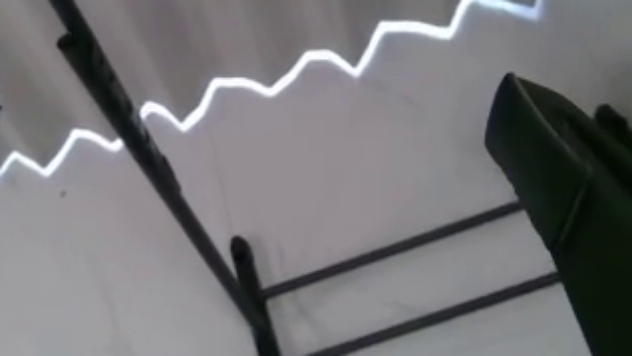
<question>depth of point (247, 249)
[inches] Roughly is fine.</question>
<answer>49 in</answer>
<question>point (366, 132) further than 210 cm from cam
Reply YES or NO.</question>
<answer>NO</answer>
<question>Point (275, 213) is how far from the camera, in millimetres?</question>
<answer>1305 mm</answer>
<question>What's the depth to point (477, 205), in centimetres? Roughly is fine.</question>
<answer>125 cm</answer>
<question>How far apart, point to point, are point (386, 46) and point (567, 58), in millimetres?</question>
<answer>361 mm</answer>
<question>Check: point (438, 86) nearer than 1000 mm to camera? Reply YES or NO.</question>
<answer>NO</answer>
